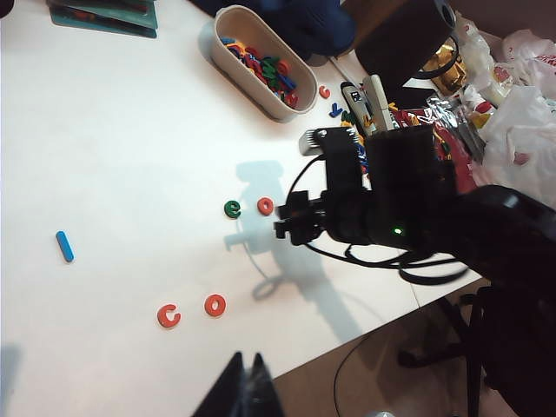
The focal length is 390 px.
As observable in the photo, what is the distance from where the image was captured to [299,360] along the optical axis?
19.77 inches

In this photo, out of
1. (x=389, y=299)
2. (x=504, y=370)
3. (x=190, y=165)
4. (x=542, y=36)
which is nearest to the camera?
(x=190, y=165)

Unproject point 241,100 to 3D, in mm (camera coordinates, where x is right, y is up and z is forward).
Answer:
(-68, 168, 606)

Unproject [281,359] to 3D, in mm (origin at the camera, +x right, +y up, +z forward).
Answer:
(-5, -185, 489)

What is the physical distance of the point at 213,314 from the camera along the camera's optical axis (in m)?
0.458

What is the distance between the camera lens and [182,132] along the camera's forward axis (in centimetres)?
52.5

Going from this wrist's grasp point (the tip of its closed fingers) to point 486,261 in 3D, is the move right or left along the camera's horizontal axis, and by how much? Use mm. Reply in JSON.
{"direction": "right", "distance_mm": 165}

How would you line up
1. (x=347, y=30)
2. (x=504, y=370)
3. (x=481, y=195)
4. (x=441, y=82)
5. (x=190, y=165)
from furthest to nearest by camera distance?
(x=504, y=370) → (x=441, y=82) → (x=347, y=30) → (x=190, y=165) → (x=481, y=195)

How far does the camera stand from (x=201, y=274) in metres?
0.469

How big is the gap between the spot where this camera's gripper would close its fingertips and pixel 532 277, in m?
0.272

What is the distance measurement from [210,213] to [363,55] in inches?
21.44

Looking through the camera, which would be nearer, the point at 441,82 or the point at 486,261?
the point at 486,261

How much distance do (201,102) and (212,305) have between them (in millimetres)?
283

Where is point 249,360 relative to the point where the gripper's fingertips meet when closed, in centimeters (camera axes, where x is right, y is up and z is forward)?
(-3.3, -14.1, 37.1)

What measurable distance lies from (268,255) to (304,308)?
0.088 m

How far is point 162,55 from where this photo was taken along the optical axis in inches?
21.64

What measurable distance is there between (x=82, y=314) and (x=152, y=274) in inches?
3.06

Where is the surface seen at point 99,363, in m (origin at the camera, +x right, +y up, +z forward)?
(-0.177, -0.147, 0.379)

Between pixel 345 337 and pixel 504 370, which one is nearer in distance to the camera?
pixel 345 337

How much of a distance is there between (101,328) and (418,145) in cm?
34.4

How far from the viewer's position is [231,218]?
52.1 centimetres

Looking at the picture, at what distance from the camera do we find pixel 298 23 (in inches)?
25.27

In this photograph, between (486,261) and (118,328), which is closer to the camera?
(486,261)

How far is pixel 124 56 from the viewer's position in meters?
0.514

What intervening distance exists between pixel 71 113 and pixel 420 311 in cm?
181.7

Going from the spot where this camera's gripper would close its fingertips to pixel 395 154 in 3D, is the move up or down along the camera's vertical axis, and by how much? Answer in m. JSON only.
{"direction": "up", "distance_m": 0.085}

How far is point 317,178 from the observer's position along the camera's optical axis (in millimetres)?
643
